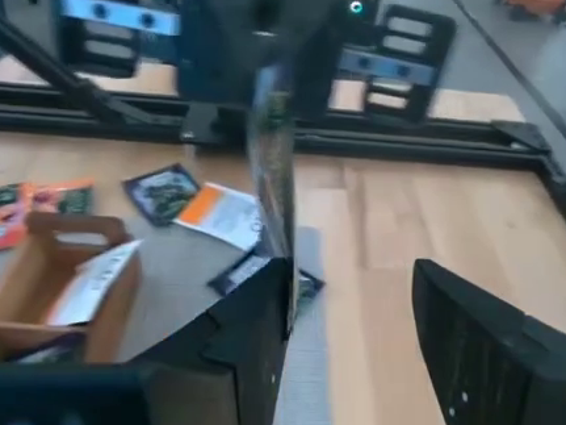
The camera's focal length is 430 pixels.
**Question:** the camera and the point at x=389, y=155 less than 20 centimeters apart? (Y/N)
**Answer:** N.

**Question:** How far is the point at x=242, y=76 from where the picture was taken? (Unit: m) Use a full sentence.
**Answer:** The point at x=242, y=76 lies at roughly 0.180 meters from the camera.

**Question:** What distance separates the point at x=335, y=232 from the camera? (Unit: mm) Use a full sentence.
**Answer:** The camera is separated from the point at x=335, y=232 by 412 millimeters.

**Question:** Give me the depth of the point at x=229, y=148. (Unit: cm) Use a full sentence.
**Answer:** The point at x=229, y=148 sits 48.3 centimeters from the camera.

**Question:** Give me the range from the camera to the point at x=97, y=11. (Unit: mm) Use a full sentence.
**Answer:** From where the picture was taken, the point at x=97, y=11 is about 196 millimeters away.

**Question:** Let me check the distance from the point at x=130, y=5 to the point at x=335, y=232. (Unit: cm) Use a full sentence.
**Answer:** Between the point at x=130, y=5 and the point at x=335, y=232, the distance is 27.3 centimeters.

